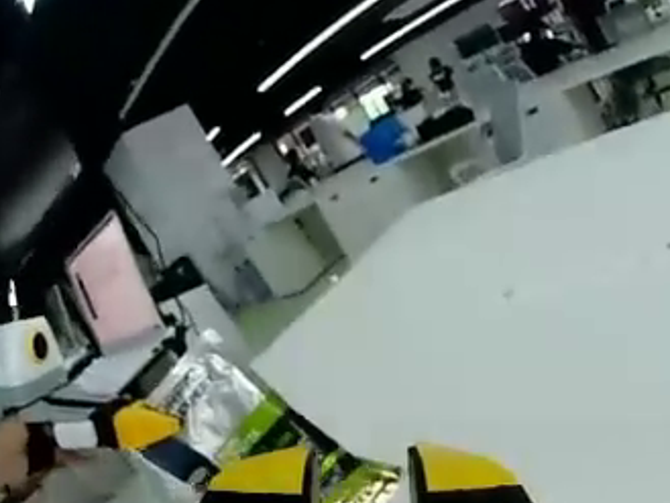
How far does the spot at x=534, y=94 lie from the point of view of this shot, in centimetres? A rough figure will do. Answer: 216
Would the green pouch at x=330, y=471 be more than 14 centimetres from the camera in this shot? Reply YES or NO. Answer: YES
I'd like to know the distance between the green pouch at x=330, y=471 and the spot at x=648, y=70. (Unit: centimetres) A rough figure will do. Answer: 338
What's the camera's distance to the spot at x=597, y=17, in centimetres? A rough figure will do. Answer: 268
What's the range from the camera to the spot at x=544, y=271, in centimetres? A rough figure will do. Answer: 48
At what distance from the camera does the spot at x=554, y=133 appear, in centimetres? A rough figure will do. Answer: 193
